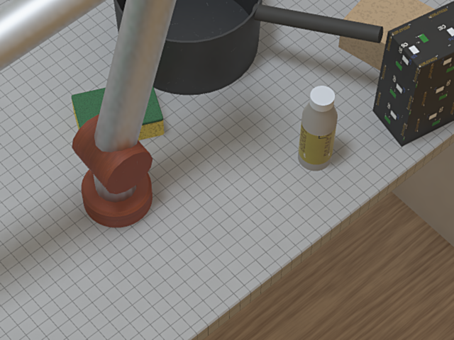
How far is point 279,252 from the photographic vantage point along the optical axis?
4.799ft

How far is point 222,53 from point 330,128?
0.185 meters

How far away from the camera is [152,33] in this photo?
125.1 centimetres

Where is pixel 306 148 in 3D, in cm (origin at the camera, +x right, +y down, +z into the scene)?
(10.0, -2.7, 149.6)

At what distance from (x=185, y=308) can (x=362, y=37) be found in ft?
1.330

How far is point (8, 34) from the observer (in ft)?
3.697

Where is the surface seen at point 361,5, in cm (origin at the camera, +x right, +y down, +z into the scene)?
(18.4, -22.5, 161.0)

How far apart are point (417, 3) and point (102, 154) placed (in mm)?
513

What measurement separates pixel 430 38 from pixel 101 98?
432 mm

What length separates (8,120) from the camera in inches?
61.81

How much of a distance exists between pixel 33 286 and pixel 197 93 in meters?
0.352

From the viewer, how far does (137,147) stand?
1.386 meters

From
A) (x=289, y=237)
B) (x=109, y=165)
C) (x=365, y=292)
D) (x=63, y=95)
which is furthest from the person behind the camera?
(x=365, y=292)

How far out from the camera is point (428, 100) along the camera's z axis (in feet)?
4.890

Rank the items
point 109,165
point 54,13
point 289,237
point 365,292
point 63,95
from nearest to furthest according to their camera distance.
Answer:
1. point 54,13
2. point 109,165
3. point 289,237
4. point 63,95
5. point 365,292

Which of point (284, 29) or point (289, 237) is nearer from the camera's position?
point (289, 237)

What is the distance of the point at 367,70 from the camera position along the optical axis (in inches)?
63.88

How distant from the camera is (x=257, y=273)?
1.446 m

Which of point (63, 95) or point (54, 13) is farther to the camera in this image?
point (63, 95)

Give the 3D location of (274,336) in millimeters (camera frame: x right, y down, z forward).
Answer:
(93, 324, 2283)

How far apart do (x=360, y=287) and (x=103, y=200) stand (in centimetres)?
99.7

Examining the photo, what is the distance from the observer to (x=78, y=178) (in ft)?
4.988
